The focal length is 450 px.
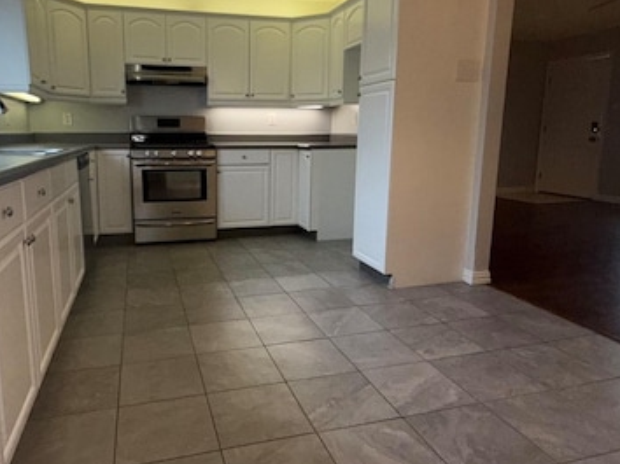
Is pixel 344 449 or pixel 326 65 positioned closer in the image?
pixel 344 449

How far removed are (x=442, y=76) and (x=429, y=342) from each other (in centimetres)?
161

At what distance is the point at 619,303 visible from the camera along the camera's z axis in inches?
116

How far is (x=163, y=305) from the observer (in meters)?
2.60

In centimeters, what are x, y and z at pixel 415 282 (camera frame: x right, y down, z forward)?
(67, 33, 312)

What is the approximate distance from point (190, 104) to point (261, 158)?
1008mm

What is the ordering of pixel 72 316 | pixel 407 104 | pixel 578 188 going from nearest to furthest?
pixel 72 316, pixel 407 104, pixel 578 188

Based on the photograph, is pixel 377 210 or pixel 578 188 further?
pixel 578 188

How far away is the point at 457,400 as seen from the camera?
6.05ft

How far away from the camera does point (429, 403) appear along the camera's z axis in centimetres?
181

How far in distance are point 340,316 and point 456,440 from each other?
3.40 ft

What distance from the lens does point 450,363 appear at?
6.96ft

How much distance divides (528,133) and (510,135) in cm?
34

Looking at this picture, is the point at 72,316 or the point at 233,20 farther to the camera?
the point at 233,20

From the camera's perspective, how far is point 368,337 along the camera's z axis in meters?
2.33

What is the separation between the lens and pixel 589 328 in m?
2.56

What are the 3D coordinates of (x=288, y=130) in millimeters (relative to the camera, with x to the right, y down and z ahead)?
(-276, -1122, 4897)

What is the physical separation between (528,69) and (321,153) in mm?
5266

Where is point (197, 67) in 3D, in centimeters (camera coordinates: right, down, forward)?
(-111, -158, 415)

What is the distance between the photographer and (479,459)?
5.04 feet

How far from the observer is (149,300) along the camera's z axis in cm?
267

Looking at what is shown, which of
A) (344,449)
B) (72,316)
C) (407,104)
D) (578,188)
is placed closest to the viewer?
(344,449)

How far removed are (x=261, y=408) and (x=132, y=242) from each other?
2.76 metres
